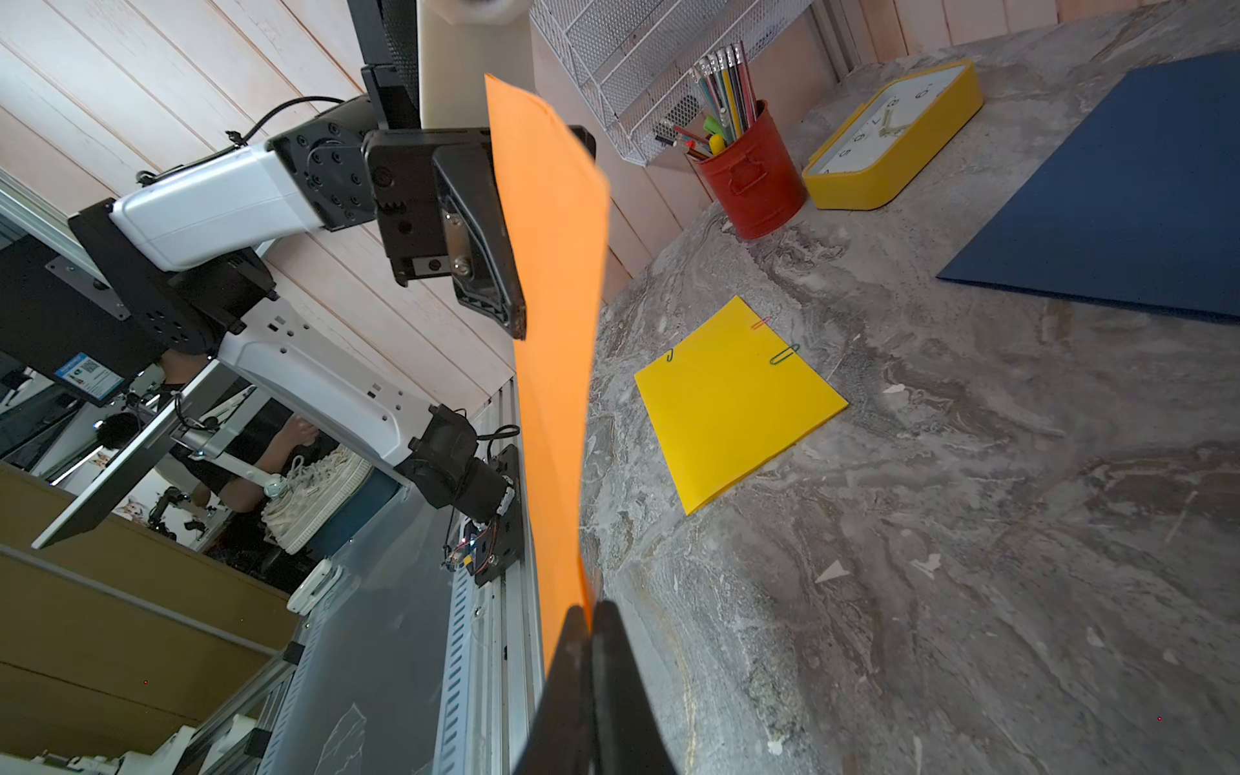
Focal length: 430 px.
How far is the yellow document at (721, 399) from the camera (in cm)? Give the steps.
True span ≈ 15.0 cm
Edge pixels: (660, 442), (792, 350)
Apparent span = sqrt((792 - 660)^2 + (442 - 350)^2) = 161 px
Distance = focal length * true span / apparent span = 430 * 15.0 / 161 = 40.1 cm
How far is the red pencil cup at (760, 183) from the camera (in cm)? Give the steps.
True span ≈ 11.1 cm
Edge pixels: (734, 142), (785, 222)
Apparent span = sqrt((785 - 734)^2 + (222 - 142)^2) = 95 px
Distance = focal length * true span / apparent span = 430 * 11.1 / 95 = 50.2 cm
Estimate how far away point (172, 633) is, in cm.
206.4
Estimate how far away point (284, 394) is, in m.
0.427
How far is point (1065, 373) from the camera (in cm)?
24.7
